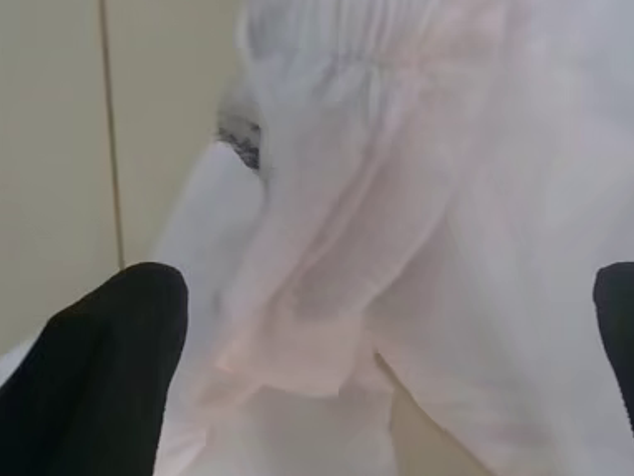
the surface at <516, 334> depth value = 8.9 inches
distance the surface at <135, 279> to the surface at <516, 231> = 6.9 inches
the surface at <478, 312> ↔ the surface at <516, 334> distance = 0.6 inches
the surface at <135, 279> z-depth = 3.7 inches
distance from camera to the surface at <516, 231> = 9.3 inches
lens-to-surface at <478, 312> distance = 9.2 inches
